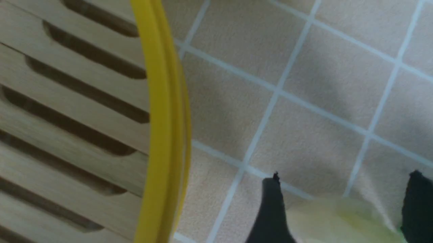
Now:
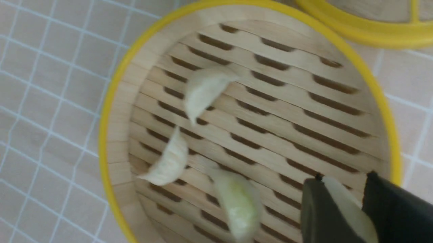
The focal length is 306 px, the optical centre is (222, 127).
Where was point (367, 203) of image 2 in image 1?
on the gripper
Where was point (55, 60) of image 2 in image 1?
out of view
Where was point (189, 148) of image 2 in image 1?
out of view
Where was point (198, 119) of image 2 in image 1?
out of view
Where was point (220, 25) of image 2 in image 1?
out of view
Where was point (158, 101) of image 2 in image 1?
out of view
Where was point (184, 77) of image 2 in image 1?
out of view
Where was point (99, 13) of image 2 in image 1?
out of view
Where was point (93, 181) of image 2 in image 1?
out of view
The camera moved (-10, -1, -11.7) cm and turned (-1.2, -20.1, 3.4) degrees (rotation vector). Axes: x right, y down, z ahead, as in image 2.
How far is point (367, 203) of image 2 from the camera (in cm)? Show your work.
Same point in image 1: it moves with the camera, so can't triangulate
Depth ~ 10.5 cm
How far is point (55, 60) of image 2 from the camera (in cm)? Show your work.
Same point in image 1: out of view, so can't triangulate
Depth ~ 34.5 cm
